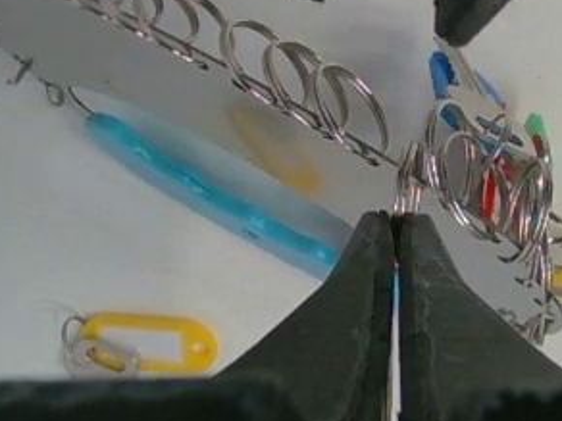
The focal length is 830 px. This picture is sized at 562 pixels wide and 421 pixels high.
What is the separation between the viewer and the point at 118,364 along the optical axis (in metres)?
0.313

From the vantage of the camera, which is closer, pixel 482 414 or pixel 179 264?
pixel 482 414

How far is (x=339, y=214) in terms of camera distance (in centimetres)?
26.9

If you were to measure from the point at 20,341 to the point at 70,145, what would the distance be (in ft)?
0.265

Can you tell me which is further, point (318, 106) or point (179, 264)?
point (179, 264)

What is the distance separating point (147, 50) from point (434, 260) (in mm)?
169

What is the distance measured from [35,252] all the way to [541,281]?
0.172m

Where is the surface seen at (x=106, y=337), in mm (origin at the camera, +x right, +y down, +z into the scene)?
(-59, 44, 310)

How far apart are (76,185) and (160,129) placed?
3.7cm

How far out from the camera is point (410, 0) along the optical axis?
0.239 metres

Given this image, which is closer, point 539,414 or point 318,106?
point 539,414

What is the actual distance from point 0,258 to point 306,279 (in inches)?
4.20

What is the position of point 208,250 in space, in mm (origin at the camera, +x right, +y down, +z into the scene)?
(-23, 13, 288)

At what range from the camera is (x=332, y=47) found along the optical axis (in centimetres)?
25.0

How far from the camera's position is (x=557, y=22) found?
0.763 ft

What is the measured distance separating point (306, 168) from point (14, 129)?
0.097m

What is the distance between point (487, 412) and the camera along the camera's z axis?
33 mm

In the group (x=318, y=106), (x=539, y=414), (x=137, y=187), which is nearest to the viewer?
(x=539, y=414)

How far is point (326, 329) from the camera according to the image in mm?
92

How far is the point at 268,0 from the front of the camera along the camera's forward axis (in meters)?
0.248

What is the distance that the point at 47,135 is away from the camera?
0.282 metres

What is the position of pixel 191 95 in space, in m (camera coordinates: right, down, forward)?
(-0.027, -0.036, 0.265)

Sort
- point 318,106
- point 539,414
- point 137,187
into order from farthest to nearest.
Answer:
point 137,187 > point 318,106 > point 539,414
